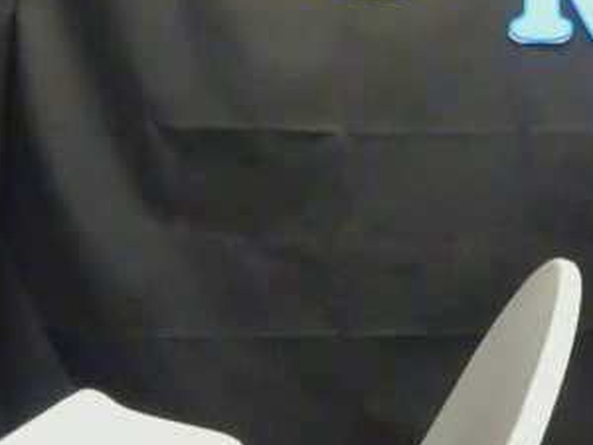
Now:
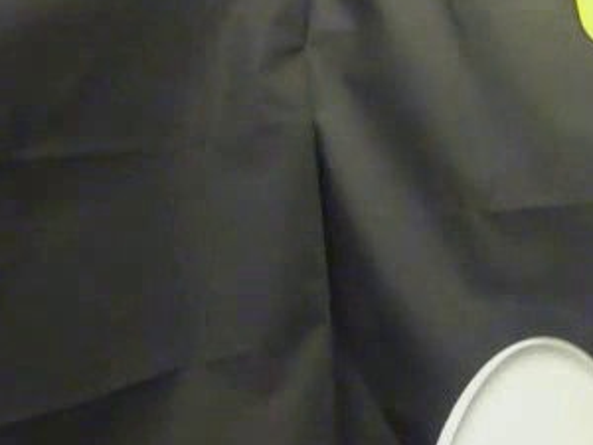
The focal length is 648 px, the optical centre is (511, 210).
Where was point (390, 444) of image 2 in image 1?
[50, 360]
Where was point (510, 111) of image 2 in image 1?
[201, 34]
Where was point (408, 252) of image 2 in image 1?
[77, 169]
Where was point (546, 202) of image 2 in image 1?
[217, 130]
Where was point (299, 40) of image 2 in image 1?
out of view
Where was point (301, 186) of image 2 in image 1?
out of view
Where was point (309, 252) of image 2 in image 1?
out of view
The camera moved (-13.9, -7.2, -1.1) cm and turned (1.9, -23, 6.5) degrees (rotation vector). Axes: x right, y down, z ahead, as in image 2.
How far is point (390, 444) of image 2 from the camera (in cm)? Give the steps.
Match in image 1: (50, 360)
Lens distortion: too large to triangulate
Estimated depth ≈ 120.7 cm
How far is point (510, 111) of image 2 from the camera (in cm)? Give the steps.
Match in image 1: (201, 34)
Lens distortion: too large to triangulate
Estimated depth ≈ 118.7 cm
